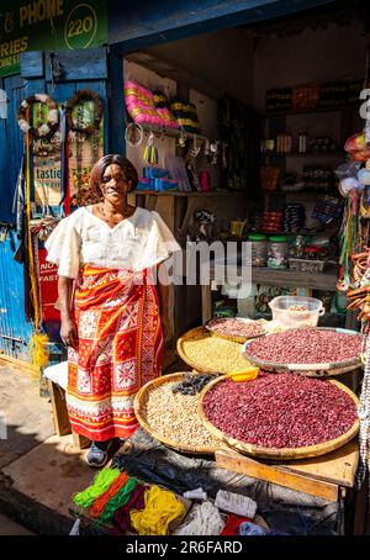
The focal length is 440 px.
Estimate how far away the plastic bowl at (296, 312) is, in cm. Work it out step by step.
Edge pixels: (270, 309), (324, 309)
Actual span: about 36.0 cm
Span in the image = 324 - 270 = 54 px
Depth = focal length * actual span / span in the image = 440 * 36.0 / 54 = 293.3 cm
